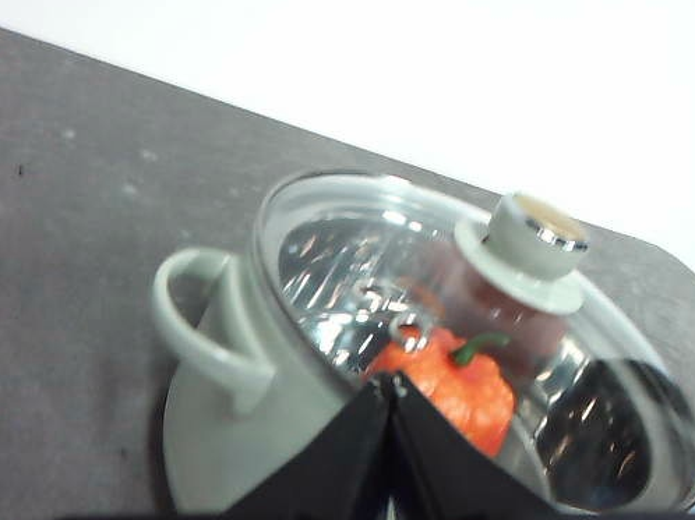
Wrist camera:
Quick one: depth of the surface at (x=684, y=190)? 1137 mm
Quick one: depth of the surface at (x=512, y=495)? 81 mm
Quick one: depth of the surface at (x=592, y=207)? 1103 mm
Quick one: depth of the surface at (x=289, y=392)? 233 mm
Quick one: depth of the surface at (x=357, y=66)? 817 mm
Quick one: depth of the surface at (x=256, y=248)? 271 mm
